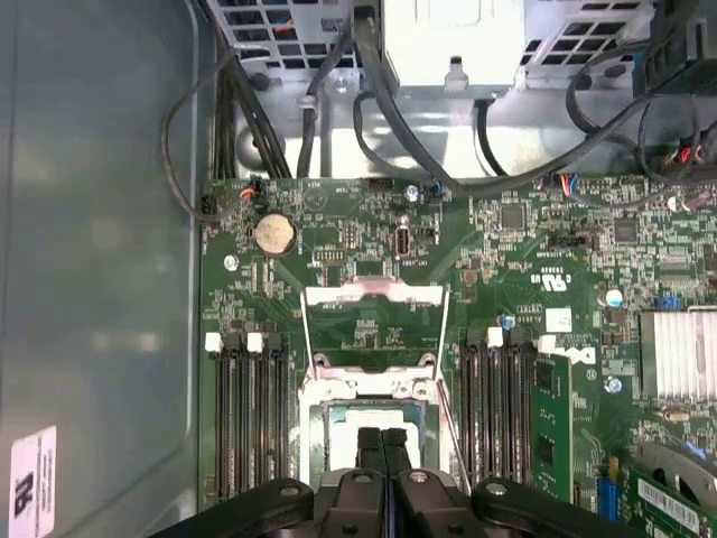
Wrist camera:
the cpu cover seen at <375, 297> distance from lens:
228mm
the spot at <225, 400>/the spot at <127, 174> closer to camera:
The spot at <127, 174>
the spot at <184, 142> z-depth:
218mm
